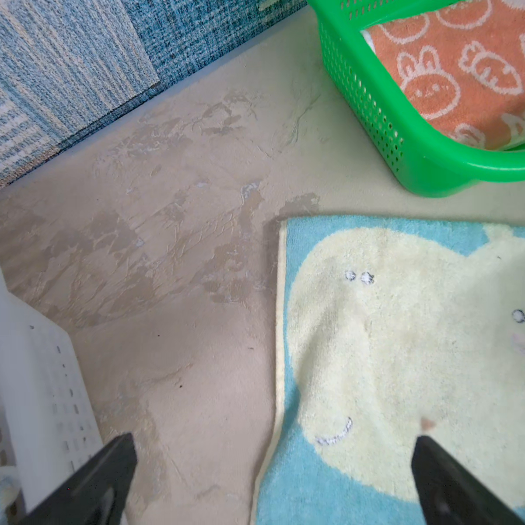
Would the gripper be moving away from the green basket located at (461, 167) if it shifted to the right?
Answer:
No.
Gripper stays still; the cloth located at (438, 340) moves. Left or right in the image to align?
Answer:
Left.
Quick one: down or up in the image to get the gripper clear of the green basket located at (461, 167)?
Answer:
Down.
Considering only the vertical axis of the image, is the green basket located at (461, 167) down or up from the cloth located at (438, 340)?
Answer:
Up.
